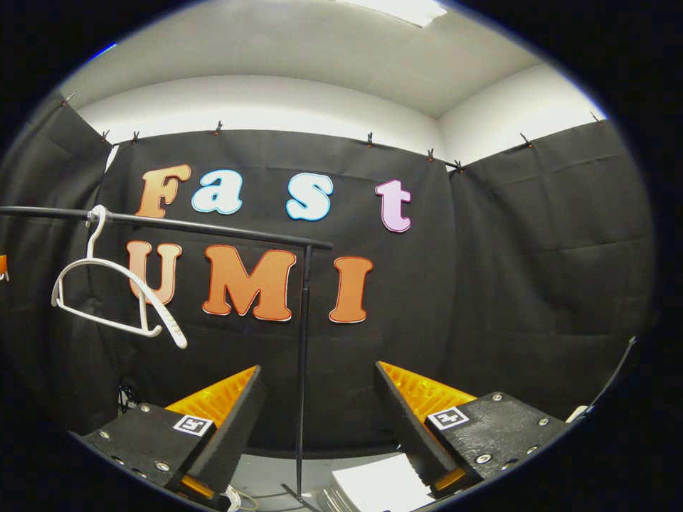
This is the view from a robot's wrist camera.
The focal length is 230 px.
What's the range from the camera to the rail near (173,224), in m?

0.294

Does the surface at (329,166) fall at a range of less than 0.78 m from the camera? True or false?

False

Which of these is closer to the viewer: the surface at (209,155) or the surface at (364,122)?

surface at (209,155)

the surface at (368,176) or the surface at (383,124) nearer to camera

surface at (368,176)

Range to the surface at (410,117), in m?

2.093

